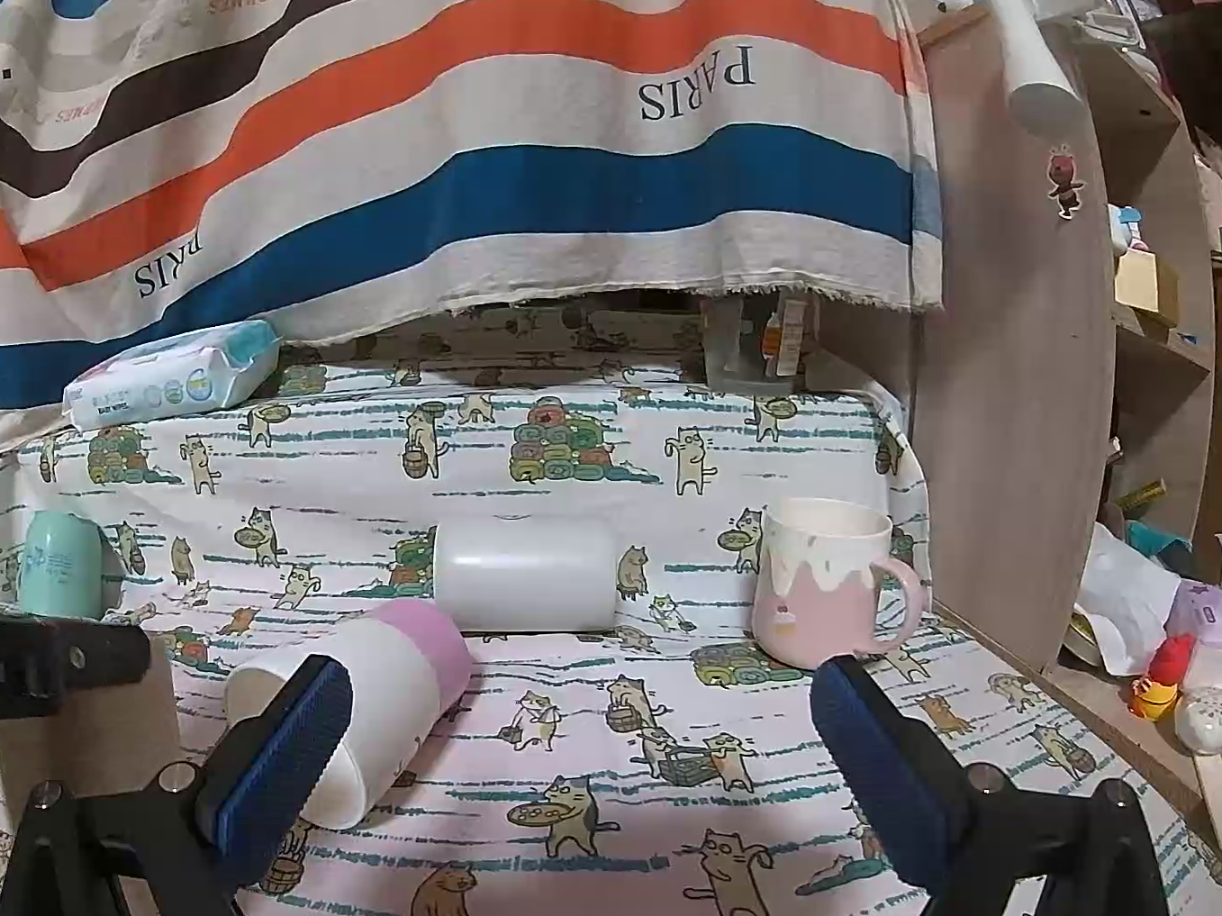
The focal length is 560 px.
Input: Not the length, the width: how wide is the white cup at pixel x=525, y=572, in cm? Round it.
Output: Around 7 cm across.
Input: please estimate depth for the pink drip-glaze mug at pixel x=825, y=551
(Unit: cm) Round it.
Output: Around 29 cm.
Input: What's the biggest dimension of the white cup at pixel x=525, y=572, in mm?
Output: Roughly 111 mm at its longest.
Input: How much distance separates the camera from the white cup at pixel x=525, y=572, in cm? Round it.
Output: Close to 33 cm.
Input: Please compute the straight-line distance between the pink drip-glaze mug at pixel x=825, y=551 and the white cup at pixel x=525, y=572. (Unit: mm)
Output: Roughly 177 mm in a straight line.
